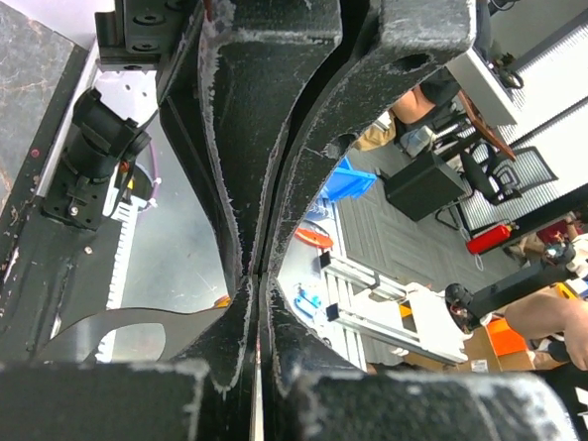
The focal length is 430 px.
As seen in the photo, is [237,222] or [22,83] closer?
[237,222]

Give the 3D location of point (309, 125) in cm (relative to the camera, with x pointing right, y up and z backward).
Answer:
(0.3, 2.2, -9.8)

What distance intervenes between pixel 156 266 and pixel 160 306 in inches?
2.33

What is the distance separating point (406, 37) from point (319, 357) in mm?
58

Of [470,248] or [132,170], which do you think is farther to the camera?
[470,248]

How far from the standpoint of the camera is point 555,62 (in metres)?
4.147

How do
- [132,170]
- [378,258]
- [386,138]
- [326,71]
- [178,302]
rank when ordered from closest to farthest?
[326,71], [178,302], [132,170], [386,138], [378,258]

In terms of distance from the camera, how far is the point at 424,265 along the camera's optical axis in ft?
10.431

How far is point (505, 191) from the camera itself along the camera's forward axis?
3.865 metres

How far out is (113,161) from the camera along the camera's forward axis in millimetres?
538

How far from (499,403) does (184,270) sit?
0.599 m

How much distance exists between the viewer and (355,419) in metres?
0.031

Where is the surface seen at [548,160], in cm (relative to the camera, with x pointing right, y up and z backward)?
(225.8, 53.8, -395.6)

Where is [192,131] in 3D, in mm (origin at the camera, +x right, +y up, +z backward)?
(-33, 29, -135)

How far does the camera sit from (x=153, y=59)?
0.130 metres

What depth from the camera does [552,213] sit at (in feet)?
12.216

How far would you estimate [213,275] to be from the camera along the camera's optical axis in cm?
63.5

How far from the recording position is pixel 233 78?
0.248 ft

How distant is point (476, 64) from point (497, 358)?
1.969 metres

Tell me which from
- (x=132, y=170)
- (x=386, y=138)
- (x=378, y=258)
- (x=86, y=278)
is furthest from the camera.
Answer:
(x=378, y=258)

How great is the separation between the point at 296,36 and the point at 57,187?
0.537m

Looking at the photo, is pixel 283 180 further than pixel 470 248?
No

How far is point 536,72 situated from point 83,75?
15.085 feet
